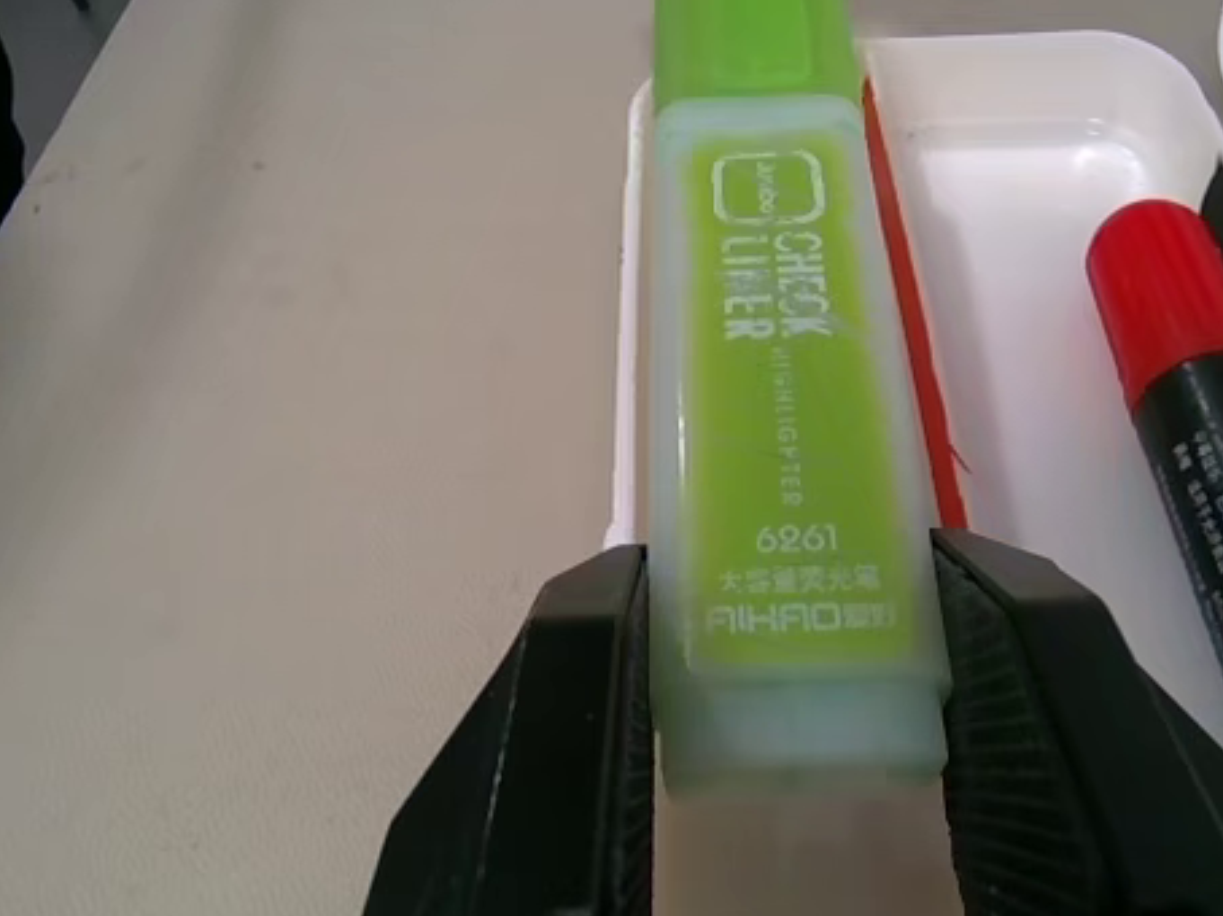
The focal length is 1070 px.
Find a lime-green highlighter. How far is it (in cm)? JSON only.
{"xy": [796, 618], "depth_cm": 8.9}
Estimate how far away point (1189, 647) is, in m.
0.130
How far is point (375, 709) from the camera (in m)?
0.133
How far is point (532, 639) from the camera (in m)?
0.079
